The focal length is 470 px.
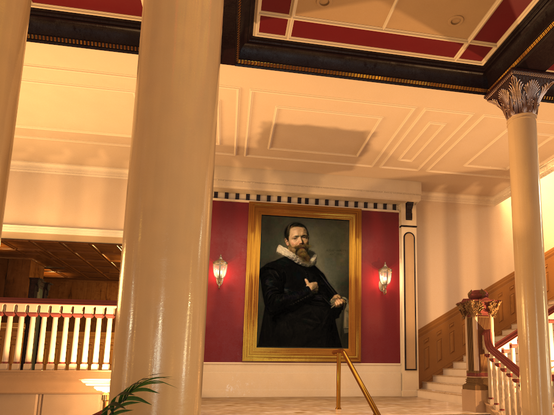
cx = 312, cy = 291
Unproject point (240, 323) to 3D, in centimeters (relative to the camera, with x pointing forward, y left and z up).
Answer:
(985, 153, -68)

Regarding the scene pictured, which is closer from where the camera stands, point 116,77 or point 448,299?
point 116,77

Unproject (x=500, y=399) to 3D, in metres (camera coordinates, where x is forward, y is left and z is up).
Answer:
(6.35, -2.53, -1.46)

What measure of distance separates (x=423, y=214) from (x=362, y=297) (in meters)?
2.63

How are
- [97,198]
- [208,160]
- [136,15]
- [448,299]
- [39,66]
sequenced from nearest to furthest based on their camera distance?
[208,160], [136,15], [39,66], [97,198], [448,299]

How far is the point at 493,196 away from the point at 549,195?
165 cm

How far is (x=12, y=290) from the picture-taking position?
11472mm

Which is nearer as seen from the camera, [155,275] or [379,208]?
[155,275]

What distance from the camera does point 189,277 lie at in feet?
6.06

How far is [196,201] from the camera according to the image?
191cm

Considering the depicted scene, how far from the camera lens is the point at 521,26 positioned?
5.58 m

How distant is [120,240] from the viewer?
10167mm

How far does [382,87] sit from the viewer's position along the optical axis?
7086 mm

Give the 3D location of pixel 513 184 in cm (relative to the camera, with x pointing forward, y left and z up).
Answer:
(603, -253, 137)

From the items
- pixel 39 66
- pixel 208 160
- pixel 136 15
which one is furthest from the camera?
pixel 39 66

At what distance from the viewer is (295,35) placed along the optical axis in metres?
5.82

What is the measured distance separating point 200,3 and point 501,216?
1092cm

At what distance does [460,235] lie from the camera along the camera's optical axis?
11.4 metres

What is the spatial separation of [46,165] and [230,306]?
192 inches

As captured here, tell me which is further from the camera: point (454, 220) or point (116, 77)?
point (454, 220)

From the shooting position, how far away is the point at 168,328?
1.77 meters

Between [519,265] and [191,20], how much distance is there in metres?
4.99

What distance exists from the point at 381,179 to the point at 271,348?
4426 mm
